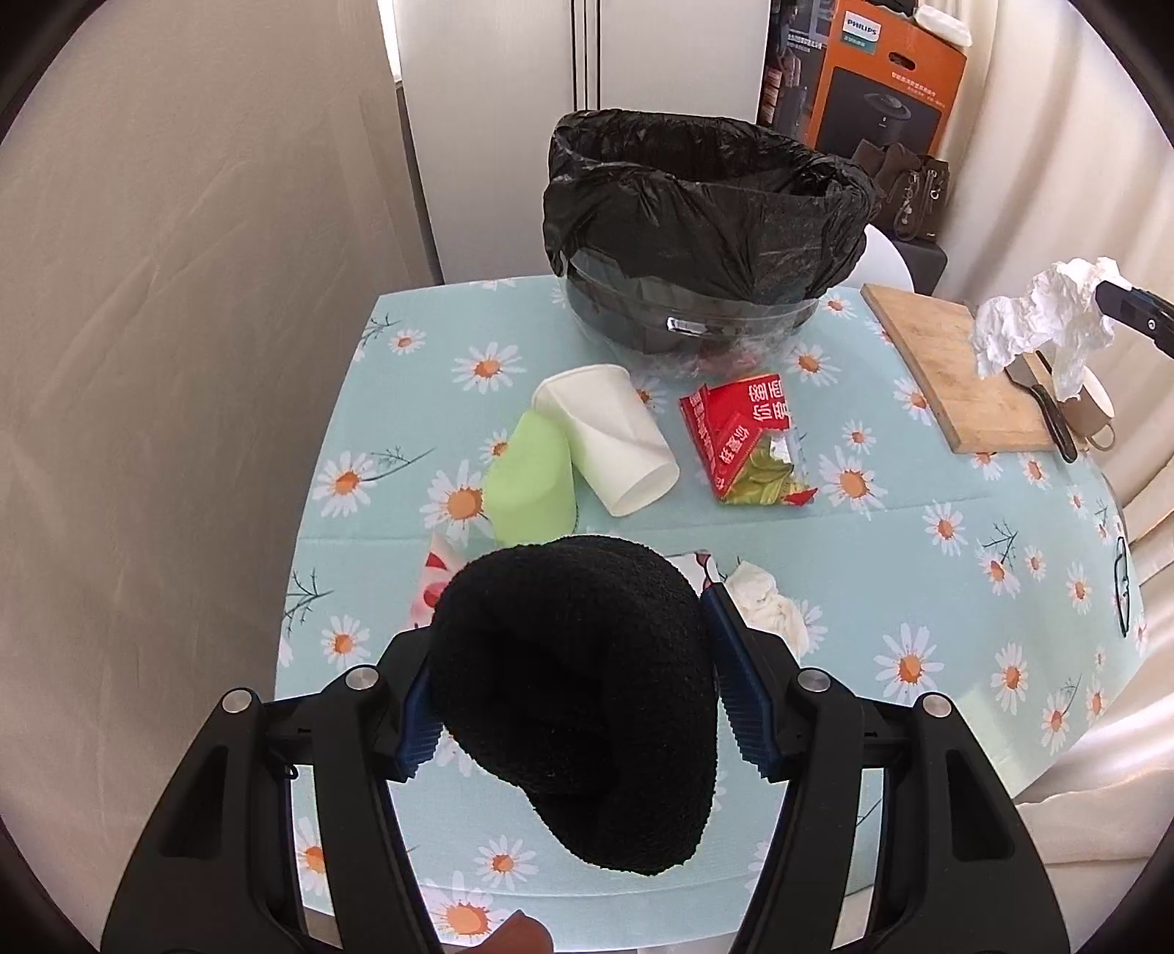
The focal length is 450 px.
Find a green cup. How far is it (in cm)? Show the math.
Location: (530, 481)
Edge pixels: (484, 481), (573, 471)
Size in pixels = √((573 − 484)² + (481 − 471)²) = 90 px
Physical size ≈ 4.8 cm
Distance = focal length × physical size / size in pixels = 450 × 4.8 / 90 = 24.0 cm
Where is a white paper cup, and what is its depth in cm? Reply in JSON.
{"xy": [613, 441], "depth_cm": 27.6}
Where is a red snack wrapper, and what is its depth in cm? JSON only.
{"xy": [749, 441], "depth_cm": 32.7}
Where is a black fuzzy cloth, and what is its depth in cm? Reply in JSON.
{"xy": [580, 698], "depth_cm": 7.3}
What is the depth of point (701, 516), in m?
0.311
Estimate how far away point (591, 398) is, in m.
0.292
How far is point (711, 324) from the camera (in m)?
0.293
